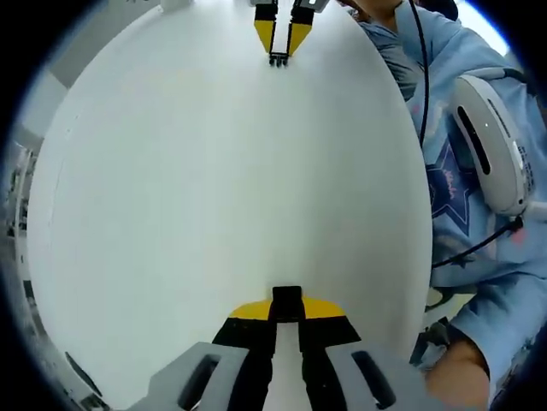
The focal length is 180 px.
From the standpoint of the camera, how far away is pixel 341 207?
13.5cm

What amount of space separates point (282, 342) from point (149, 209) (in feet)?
0.517

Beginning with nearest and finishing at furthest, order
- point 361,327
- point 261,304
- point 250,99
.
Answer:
point 261,304 → point 361,327 → point 250,99

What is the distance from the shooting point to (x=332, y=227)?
13.3 cm

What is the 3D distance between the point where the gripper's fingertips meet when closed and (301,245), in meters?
0.033

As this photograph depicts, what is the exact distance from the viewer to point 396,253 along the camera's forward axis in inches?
5.19

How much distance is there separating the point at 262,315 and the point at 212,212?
8.3 centimetres

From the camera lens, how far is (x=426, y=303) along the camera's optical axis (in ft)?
0.414

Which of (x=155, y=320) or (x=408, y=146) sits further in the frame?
(x=408, y=146)

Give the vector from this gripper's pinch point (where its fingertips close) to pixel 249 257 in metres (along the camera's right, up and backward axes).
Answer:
(-0.021, 0.020, -0.003)

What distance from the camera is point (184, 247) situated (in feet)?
0.411

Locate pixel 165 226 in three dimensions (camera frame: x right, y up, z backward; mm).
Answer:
(-96, -9, -126)

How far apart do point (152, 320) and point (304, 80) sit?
28.1cm

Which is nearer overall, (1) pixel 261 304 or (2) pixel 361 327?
(1) pixel 261 304

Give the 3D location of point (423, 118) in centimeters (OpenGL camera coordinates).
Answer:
(19.1, 13.0, -16.2)

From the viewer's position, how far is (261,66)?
0.502 feet

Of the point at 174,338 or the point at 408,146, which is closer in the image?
the point at 174,338

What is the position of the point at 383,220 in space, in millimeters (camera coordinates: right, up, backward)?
(85, -4, -135)

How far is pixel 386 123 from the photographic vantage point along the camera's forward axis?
0.490 ft

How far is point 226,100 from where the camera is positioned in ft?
0.473

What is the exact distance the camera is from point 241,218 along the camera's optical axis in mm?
131

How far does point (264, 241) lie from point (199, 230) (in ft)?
0.167

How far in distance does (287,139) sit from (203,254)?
0.112m

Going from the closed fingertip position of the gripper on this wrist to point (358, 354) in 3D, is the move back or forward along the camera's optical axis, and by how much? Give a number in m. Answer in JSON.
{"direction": "back", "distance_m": 0.076}

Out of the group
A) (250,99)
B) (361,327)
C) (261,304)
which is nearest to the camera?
(261,304)

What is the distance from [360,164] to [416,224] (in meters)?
0.079

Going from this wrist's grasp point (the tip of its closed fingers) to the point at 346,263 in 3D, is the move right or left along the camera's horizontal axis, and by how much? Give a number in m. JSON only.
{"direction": "right", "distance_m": 0.052}
